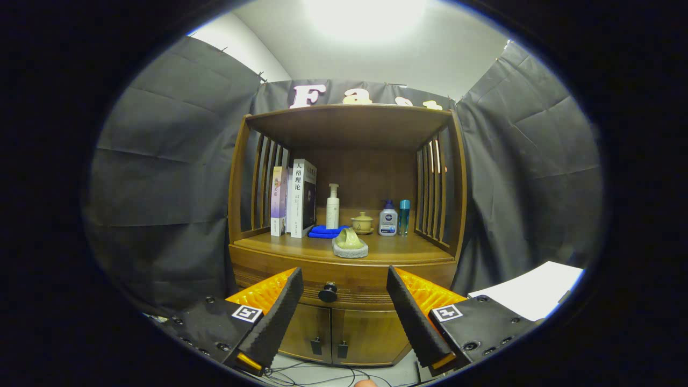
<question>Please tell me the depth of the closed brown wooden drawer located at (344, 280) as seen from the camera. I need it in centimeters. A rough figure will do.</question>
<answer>Close to 33 cm.</answer>
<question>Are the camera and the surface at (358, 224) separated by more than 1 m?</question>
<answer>no</answer>
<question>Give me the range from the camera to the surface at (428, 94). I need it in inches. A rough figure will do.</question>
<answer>The depth is 59 in.</answer>
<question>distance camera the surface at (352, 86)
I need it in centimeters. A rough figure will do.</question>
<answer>141 cm from the camera.</answer>
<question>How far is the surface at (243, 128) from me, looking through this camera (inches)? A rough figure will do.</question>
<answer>It's 15 in away.</answer>
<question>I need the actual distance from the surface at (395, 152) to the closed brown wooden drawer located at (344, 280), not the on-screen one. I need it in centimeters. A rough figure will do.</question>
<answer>60 cm</answer>
